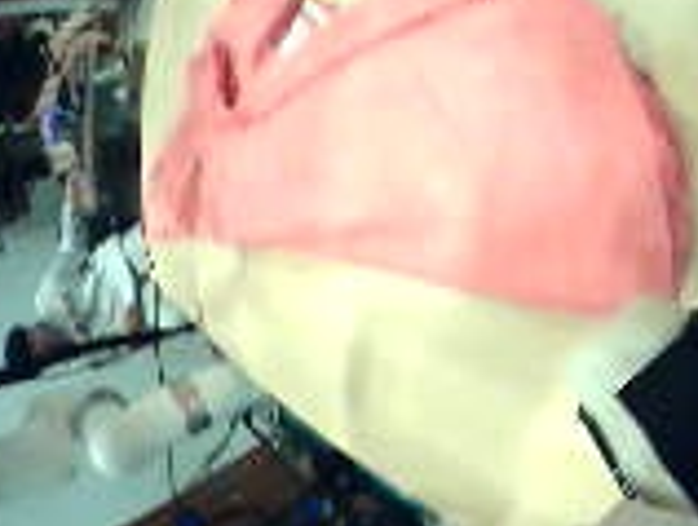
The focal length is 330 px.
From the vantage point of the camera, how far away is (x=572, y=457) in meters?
0.19

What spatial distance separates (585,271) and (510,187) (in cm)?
6.7

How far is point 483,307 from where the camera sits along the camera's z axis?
226mm

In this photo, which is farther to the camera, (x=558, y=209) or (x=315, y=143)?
(x=315, y=143)

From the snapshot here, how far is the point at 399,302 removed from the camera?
0.917 feet

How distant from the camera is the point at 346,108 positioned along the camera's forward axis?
258mm

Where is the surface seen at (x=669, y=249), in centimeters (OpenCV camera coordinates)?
(15.6, -0.9, 11.6)

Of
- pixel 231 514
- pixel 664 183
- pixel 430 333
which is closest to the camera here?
pixel 664 183

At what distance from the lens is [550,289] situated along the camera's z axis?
0.17m

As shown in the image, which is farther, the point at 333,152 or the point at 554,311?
the point at 333,152

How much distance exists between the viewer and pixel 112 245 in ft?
4.87

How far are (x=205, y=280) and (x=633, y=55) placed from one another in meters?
0.60

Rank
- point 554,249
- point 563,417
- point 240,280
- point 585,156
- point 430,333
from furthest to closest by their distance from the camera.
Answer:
point 240,280 > point 430,333 > point 563,417 > point 554,249 > point 585,156

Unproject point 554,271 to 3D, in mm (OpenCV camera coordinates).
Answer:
(118, 4, 168)

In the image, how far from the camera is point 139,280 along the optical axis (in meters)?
1.48

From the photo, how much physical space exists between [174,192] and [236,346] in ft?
0.83

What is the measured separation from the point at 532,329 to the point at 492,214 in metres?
0.09

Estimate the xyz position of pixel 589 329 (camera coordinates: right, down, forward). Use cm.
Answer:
(15.3, 4.2, 17.5)

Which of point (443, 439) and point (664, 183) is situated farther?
point (443, 439)

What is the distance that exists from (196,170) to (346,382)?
12.90 inches

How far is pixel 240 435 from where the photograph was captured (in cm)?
182.1

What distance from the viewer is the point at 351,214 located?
0.27 m

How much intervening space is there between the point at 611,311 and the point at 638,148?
0.09m
